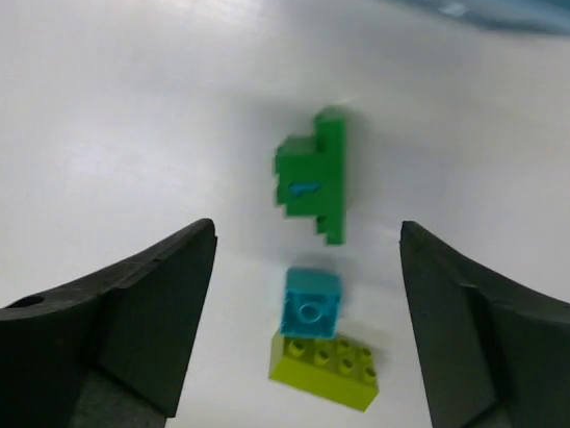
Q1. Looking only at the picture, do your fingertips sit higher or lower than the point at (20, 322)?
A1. Higher.

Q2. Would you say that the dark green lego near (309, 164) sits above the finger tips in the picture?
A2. Yes.

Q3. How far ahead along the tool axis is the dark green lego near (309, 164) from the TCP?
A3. 4.3 centimeters.

